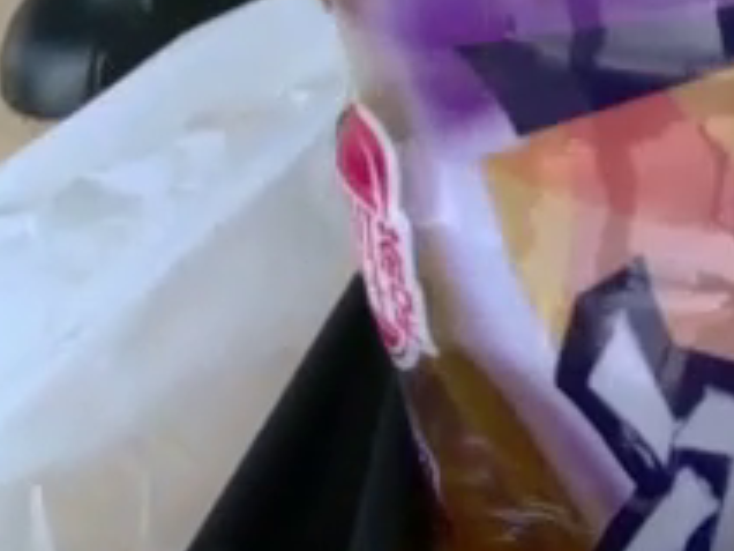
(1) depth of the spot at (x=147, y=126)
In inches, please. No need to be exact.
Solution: Looks like 8in.
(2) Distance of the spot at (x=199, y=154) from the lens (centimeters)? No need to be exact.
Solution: Looks like 19cm.
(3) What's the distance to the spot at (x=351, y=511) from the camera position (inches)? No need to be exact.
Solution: 4in.
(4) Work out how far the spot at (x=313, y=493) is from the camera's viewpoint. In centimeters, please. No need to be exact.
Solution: About 9cm from the camera.
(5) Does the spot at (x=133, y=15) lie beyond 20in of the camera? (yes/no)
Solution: no
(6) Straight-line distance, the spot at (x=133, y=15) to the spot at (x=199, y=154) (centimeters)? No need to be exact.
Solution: ~17cm
